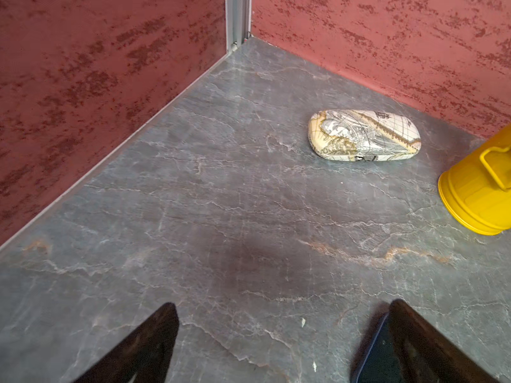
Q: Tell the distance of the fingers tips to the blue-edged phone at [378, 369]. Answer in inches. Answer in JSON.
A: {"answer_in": 5}
